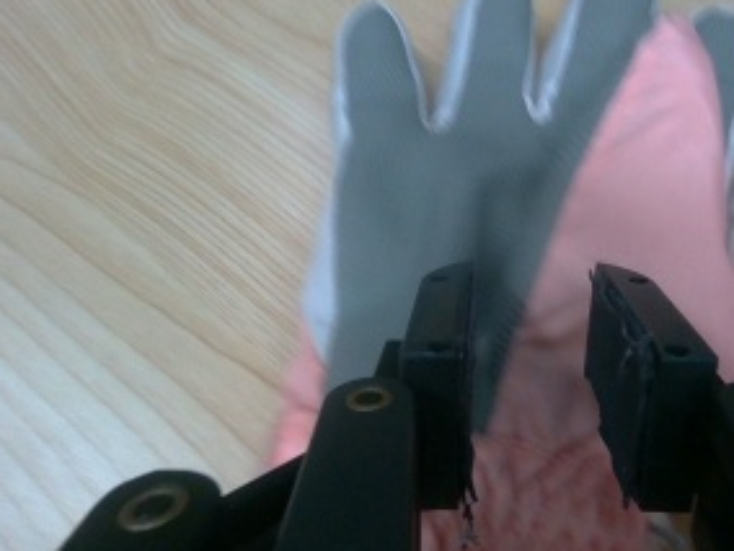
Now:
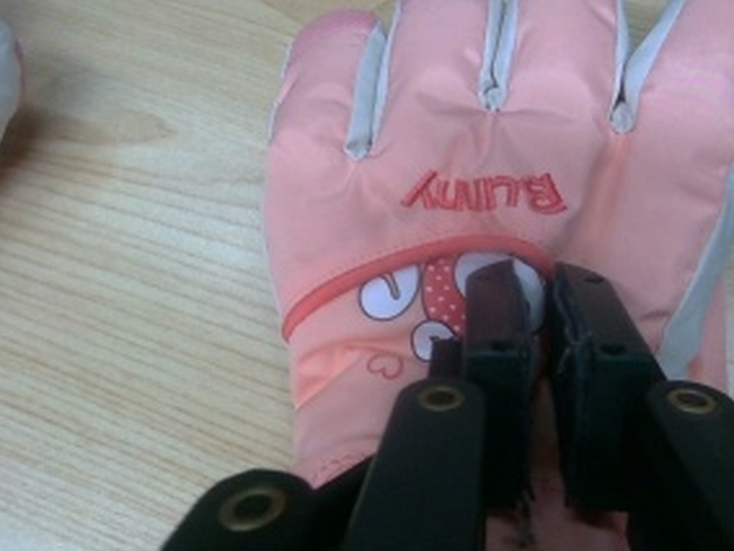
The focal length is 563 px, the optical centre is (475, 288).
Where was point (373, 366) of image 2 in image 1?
out of view
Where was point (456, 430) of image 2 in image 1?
on the gripper
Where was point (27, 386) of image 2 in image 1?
hidden
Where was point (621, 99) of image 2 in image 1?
out of view
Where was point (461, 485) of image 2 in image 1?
on the gripper
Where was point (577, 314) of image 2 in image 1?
on the gripper
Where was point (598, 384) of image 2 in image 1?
on the gripper
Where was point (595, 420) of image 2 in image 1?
on the gripper
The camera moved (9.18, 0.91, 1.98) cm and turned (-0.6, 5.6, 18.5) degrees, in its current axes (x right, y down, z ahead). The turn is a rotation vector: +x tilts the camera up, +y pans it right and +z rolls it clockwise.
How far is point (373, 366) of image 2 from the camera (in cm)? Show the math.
Match in image 1: out of view, so can't triangulate
Depth ≈ 9.3 cm
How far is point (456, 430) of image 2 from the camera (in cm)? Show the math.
Match in image 1: it moves with the camera, so can't triangulate
Depth ≈ 6.7 cm
